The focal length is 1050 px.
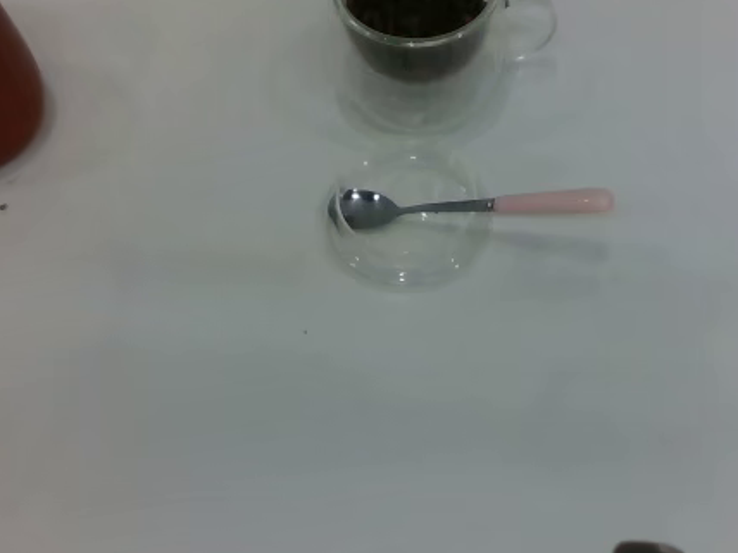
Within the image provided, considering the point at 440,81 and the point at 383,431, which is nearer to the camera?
the point at 383,431

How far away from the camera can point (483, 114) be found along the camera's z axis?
0.592 meters

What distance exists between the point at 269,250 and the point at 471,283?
4.21 inches

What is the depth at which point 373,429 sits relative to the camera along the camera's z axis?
494 millimetres

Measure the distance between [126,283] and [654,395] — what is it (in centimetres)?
27.0

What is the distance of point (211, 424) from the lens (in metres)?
0.500

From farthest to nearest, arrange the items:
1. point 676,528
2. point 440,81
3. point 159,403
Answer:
point 440,81 → point 159,403 → point 676,528

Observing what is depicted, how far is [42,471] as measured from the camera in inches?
19.39

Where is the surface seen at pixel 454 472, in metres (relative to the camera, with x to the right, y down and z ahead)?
(0.039, 0.091, 0.481)

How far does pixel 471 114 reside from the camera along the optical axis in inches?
23.34

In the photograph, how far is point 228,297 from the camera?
53.7cm

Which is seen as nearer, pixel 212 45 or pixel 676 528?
pixel 676 528

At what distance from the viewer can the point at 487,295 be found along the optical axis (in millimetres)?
530

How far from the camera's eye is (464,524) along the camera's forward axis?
468 millimetres

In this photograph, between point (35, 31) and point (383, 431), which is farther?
point (35, 31)

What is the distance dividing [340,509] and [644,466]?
141mm

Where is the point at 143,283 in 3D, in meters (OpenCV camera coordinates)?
(-0.115, 0.004, 0.544)

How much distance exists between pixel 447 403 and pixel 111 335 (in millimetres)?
172

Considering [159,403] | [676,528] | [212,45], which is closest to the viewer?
[676,528]

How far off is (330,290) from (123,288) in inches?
4.17

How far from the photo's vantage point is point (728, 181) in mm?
559

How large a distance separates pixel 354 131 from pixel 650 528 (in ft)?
0.879

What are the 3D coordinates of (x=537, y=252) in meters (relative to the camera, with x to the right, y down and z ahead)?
(0.087, -0.013, 0.543)
